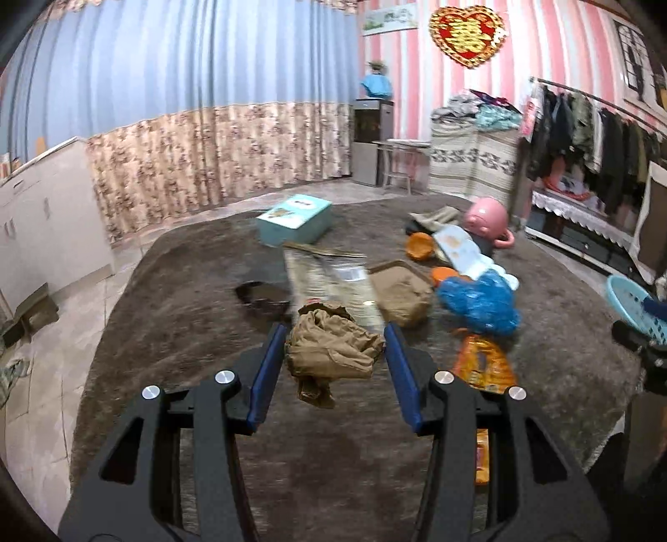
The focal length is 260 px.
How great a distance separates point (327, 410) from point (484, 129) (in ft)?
7.04

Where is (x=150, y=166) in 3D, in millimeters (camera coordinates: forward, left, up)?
(1614, 1508, 811)

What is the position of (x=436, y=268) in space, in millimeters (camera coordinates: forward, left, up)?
(327, -139, -4)

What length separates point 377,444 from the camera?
148mm

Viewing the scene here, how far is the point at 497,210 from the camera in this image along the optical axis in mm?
384

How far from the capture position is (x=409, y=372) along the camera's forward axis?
8.0cm

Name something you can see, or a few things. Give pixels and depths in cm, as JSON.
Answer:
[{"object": "silver foil bag", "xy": [329, 284], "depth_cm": 25.2}, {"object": "orange snack bag", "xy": [484, 363], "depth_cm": 19.2}, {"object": "brown packet", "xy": [402, 294], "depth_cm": 23.7}, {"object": "white-and-blue booklet", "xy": [463, 250], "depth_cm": 33.4}, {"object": "crumpled brown paper wad", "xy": [334, 350], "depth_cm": 10.7}, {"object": "pink cup", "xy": [488, 217], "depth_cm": 38.4}]

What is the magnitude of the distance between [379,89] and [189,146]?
2055 millimetres

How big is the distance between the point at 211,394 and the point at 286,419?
12.7 cm

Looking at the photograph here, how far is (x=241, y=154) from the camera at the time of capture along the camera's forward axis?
218.0 centimetres

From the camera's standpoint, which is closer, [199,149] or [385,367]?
[385,367]

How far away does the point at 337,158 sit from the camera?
2.90 meters

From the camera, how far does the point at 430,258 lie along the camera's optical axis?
36.5cm

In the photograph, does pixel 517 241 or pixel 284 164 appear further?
pixel 284 164

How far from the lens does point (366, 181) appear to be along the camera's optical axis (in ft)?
9.39

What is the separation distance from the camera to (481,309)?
210 millimetres

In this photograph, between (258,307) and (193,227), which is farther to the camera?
(193,227)

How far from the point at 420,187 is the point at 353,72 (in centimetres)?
166.2
